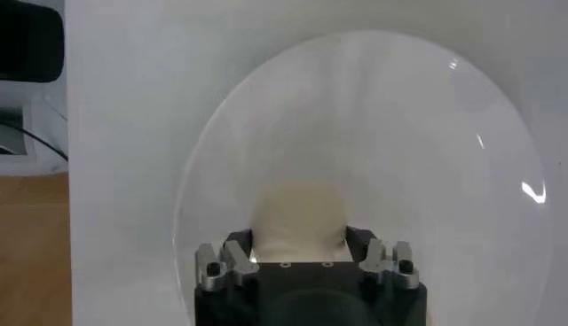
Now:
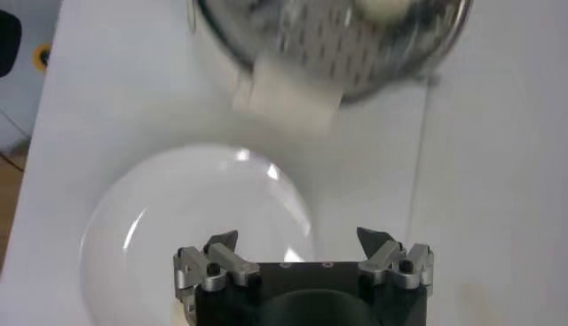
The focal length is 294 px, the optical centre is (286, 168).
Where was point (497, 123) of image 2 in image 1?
out of view
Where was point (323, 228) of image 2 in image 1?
[542, 163]
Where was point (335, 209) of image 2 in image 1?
[556, 127]
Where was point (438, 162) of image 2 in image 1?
out of view
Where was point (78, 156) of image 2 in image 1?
[139, 102]
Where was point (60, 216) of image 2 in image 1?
[133, 204]
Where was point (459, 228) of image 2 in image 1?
out of view
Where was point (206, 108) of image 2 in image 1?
out of view
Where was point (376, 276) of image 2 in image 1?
on the gripper
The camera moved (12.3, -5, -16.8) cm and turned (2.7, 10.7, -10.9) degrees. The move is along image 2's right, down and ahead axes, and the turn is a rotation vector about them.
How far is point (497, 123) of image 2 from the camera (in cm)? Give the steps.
Match in image 1: out of view, so can't triangulate
Depth by eye ≈ 57.8 cm
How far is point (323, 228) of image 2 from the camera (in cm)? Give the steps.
Match in image 1: (542, 163)
Lens distortion: small
Without the rotation = (542, 163) rotated by (-2.7, -10.7, 10.9) degrees = (455, 214)
Parallax in x = 455 − 323 = 132 px
Pixels from centre = 455 − 286 = 169 px
Depth = (focal length × move right − pixels from centre × move ahead) / parallax = (294 × 12.3 − 169 × (-16.8)) / 132 = (3616.2 − (-2839.2)) / 132 = 6455.4 / 132 = 48.9 cm
